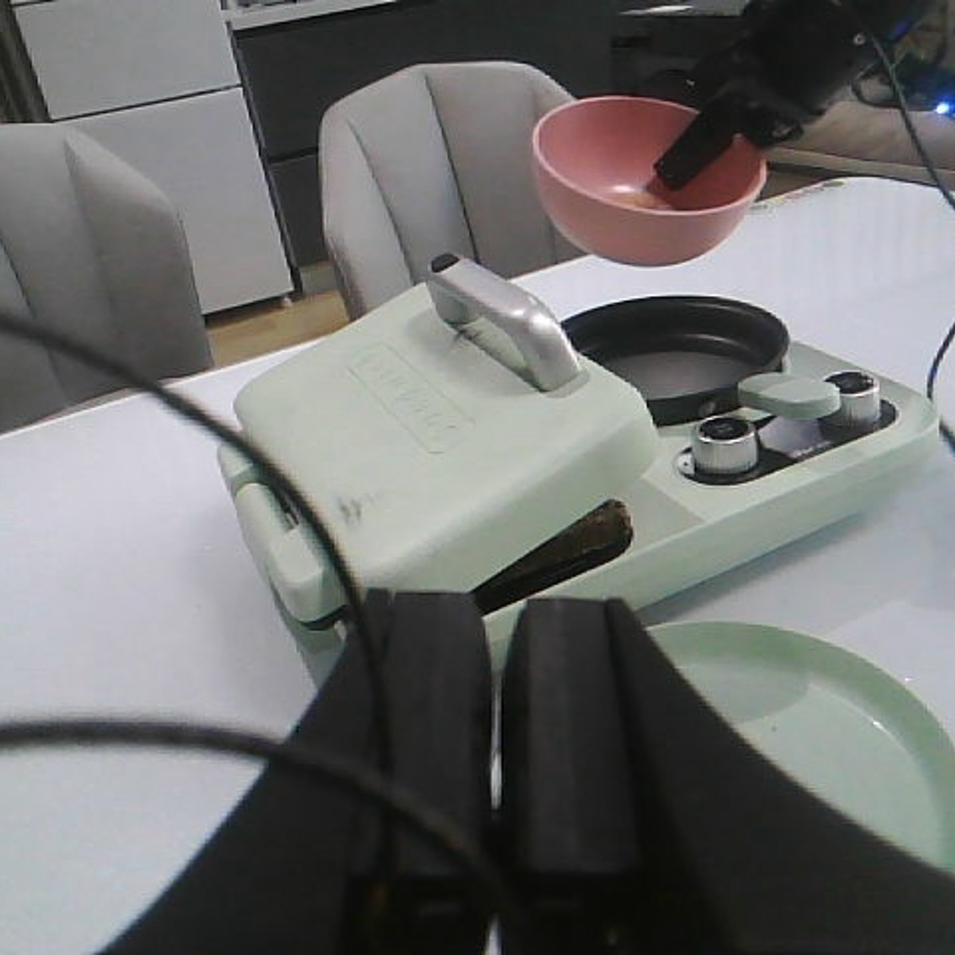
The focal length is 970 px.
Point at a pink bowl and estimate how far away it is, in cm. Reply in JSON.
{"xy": [597, 148], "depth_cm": 61.1}
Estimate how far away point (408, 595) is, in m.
0.112
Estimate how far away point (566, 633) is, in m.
0.107
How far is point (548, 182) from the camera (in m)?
0.552
